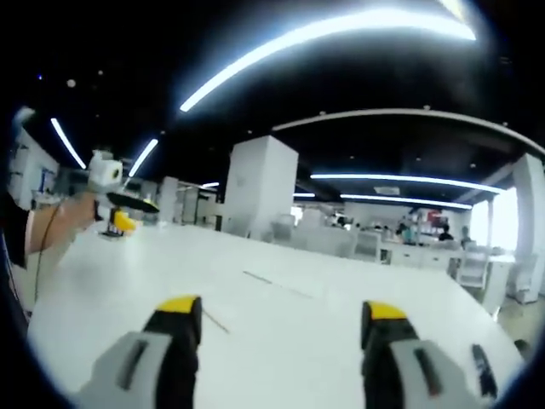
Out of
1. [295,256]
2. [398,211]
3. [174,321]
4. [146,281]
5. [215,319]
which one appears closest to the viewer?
[174,321]

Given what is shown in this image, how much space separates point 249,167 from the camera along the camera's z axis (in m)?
3.065

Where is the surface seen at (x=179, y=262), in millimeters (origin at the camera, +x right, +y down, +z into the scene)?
(-310, 143, 482)

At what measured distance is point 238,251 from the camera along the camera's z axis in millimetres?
755

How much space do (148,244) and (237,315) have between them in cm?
58.8

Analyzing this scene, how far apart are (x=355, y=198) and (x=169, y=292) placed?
4920 mm

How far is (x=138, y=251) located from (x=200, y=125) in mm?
3136

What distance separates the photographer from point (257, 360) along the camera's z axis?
0.162 meters

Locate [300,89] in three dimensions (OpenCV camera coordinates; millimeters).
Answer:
(286, -1724, 2003)

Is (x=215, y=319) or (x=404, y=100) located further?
(x=404, y=100)

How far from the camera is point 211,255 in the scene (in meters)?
0.625

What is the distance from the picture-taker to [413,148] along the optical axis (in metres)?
2.714

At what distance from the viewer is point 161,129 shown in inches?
109.60

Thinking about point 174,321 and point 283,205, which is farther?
point 283,205

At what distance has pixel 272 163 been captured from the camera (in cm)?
305.8

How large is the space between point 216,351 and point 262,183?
280.8 cm

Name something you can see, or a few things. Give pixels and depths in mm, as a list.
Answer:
- thin long strip (272,283): 436 mm

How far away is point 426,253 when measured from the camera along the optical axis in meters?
1.550
